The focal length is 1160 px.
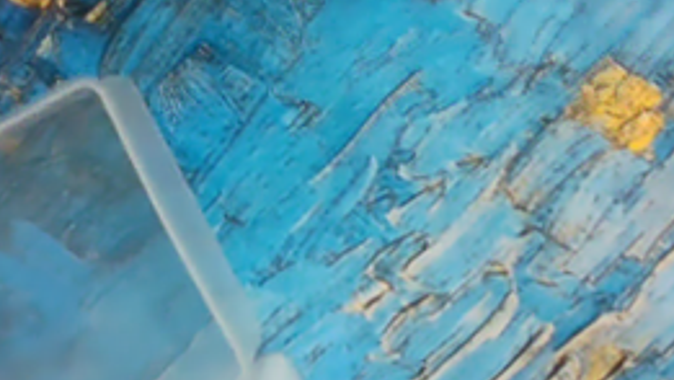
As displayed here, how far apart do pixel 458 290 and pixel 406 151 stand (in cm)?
4.3

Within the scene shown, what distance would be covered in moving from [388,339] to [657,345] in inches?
2.87

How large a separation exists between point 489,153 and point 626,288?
53mm

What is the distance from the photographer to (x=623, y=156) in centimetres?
31.3

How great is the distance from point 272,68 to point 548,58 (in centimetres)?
7.2

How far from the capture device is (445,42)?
30.7cm

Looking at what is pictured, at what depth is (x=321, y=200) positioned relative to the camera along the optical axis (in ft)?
1.050

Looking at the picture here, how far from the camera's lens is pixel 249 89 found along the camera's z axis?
31.1cm

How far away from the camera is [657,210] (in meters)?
0.319

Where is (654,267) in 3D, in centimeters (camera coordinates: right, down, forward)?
(8.5, 2.1, 32.4)

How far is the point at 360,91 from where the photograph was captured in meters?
0.311

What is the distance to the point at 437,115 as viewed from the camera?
312mm

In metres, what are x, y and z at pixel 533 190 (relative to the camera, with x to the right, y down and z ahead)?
(0.052, 0.000, 0.318)

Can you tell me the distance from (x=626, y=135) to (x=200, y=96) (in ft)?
0.370

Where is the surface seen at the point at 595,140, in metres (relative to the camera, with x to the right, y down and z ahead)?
(0.068, -0.013, 0.312)

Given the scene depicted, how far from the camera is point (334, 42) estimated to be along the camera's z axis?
30.7cm

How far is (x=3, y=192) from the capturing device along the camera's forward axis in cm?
32.0
